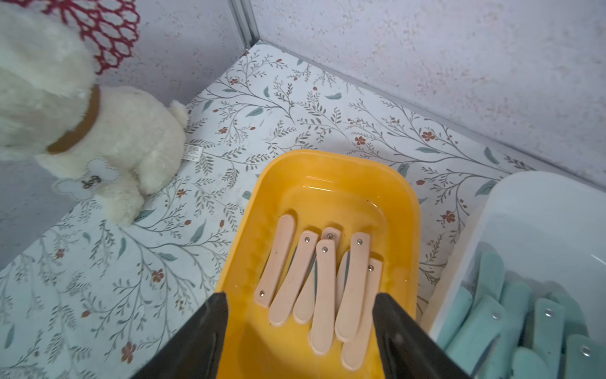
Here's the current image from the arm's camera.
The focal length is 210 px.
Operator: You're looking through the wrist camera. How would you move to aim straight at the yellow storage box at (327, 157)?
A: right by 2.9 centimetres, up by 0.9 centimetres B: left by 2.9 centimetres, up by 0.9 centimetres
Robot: A
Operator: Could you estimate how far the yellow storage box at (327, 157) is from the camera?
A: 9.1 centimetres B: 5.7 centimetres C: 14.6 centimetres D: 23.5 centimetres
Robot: D
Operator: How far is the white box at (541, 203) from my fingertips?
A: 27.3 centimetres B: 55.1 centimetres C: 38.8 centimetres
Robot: A
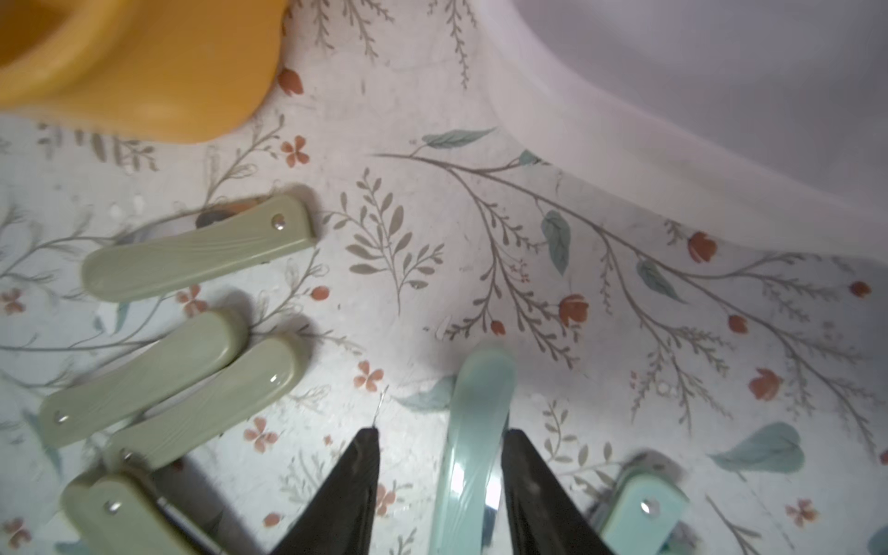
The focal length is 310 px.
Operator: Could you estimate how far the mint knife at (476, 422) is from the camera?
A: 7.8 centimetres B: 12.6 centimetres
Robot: B
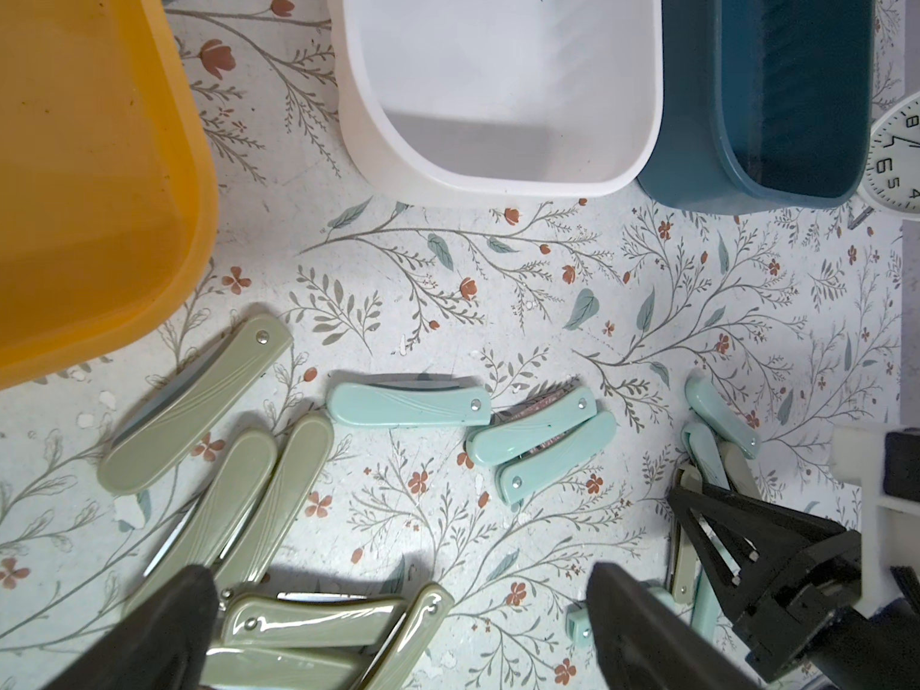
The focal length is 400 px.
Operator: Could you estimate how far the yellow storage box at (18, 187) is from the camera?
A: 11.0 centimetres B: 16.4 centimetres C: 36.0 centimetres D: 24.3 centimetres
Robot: B
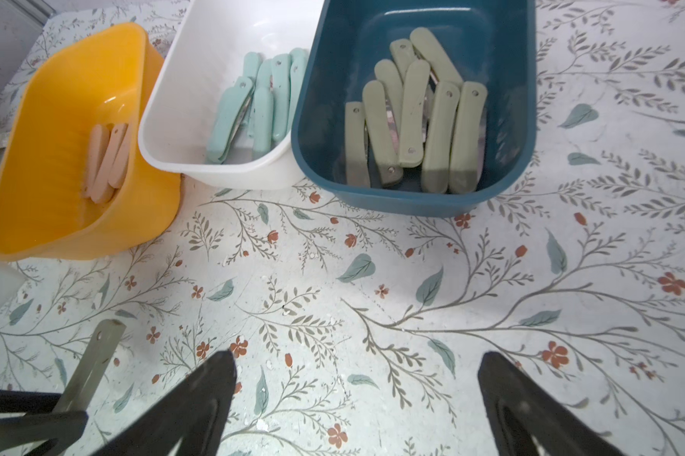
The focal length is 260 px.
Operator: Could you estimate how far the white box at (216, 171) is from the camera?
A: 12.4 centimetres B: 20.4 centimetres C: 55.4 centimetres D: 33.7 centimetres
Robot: B
